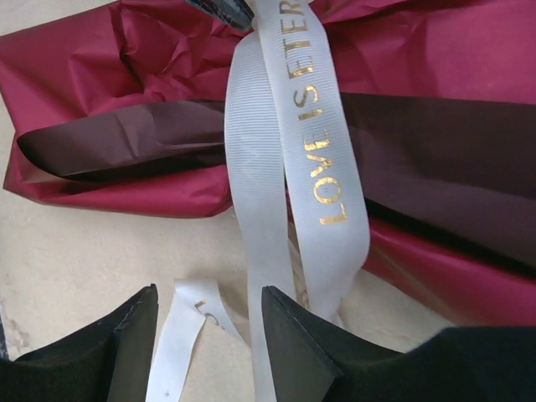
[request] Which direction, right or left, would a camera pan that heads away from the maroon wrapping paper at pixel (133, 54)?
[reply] Right
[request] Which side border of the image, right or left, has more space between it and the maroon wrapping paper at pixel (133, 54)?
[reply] Right
